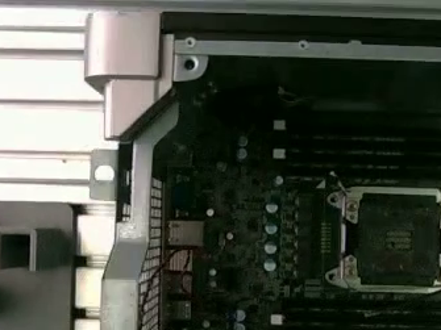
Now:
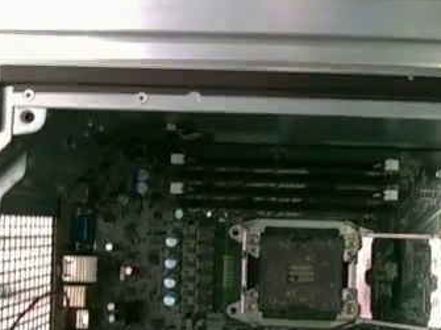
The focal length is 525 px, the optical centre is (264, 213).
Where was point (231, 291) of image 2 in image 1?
[328, 257]
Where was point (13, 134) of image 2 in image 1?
[174, 81]
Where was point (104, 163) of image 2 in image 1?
[203, 131]
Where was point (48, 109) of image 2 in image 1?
[209, 56]
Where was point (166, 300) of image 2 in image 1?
[266, 266]
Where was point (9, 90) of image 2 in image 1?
[171, 37]
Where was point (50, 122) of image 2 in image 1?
[208, 70]
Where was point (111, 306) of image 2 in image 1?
[212, 272]
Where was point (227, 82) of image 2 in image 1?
[387, 30]
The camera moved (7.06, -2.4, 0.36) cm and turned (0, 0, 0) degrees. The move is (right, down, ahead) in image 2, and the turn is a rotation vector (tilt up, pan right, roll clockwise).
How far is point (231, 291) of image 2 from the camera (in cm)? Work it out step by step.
Match in image 1: (328, 257)
Lens distortion: small
Without the rotation = (328, 257) rotated by (0, 0, 0) degrees = (328, 257)
Parallax in x = 328 - 231 = 97 px
Pixels from centre = 328 - 264 = 64 px
Depth = (focal length * move right - pixels from centre * move ahead) / parallax = (525 * 7.06 - 64 * 0.36) / 97 = (3706.5 - 23.04) / 97 = 3683.46 / 97 = 38.0 cm
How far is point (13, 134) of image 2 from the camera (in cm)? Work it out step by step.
Match in image 1: (174, 81)
Lens distortion: small
Without the rotation = (174, 81) rotated by (0, 0, 0) degrees = (174, 81)
Parallax in x = 174 - 13 = 161 px
Pixels from centre = 174 - 264 = -90 px
Depth = (focal length * move right - pixels from centre * move ahead) / parallax = (525 * 7.06 - (-90) * 0.36) / 161 = (3706.5 - (-32.4)) / 161 = 3738.9 / 161 = 23.2 cm
